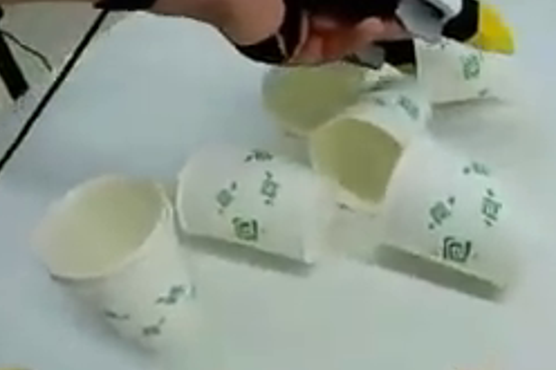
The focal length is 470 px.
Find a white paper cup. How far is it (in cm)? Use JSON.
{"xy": [108, 241], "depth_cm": 25.5}
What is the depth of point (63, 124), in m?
0.513
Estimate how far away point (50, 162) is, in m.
0.455
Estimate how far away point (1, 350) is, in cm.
27.9
